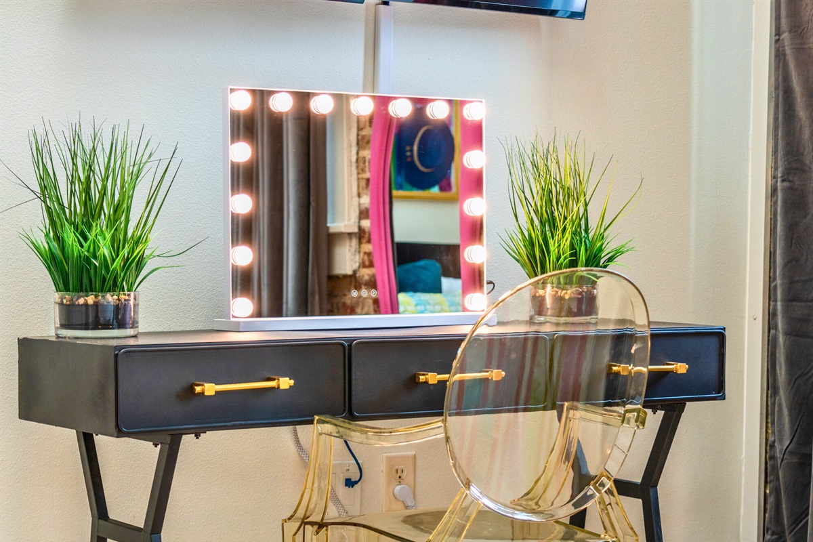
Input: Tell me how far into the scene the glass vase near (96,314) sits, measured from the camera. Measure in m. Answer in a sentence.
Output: The glass vase near (96,314) sits about 2.54 metres away.
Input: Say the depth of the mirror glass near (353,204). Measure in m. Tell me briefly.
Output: Roughly 2.84 metres from the viewpoint.
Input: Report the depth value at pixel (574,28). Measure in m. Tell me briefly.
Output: Around 3.20 metres.
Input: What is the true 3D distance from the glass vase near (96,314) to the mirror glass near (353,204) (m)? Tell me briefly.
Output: About 0.60 metres, straight-line.
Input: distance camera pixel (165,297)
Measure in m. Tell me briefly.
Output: Roughly 2.86 metres from the viewpoint.
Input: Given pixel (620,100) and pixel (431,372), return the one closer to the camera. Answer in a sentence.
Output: Pixel (431,372) is the nearer one.
